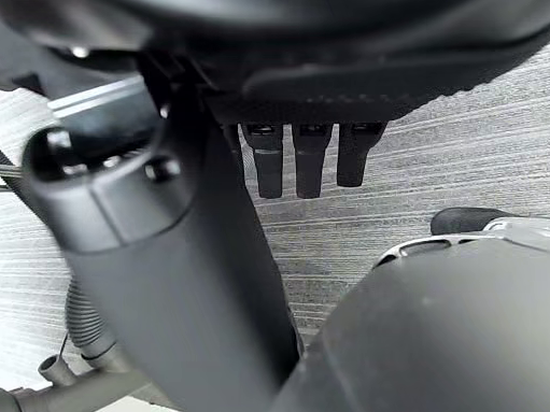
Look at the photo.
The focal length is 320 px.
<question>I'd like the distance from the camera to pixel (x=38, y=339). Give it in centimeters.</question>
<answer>Somewhere near 100.2cm.</answer>
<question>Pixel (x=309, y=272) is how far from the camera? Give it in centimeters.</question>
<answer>Close to 66.7cm.</answer>
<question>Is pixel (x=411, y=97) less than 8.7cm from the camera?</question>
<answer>yep</answer>
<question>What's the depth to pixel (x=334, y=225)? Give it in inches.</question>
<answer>About 25.1in.</answer>
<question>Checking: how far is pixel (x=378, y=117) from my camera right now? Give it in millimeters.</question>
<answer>Its depth is about 91mm.</answer>
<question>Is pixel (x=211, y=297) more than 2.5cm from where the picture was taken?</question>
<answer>yep</answer>
